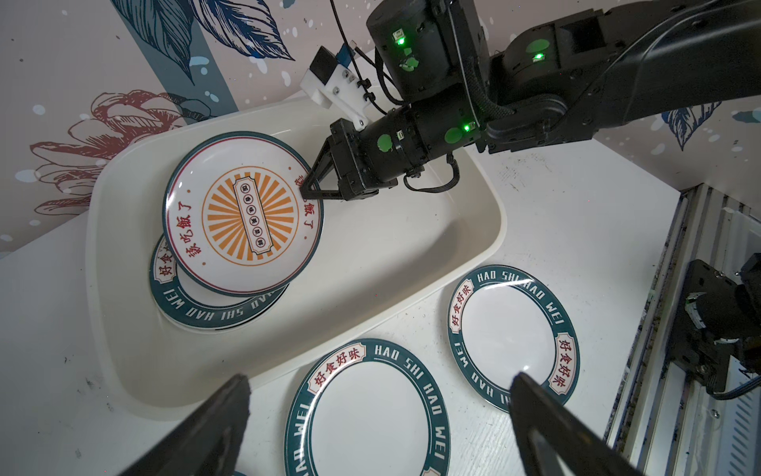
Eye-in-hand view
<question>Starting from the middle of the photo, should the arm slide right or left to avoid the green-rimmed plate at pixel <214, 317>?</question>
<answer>Right.</answer>
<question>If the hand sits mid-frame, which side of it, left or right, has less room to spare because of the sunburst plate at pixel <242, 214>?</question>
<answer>Left.</answer>
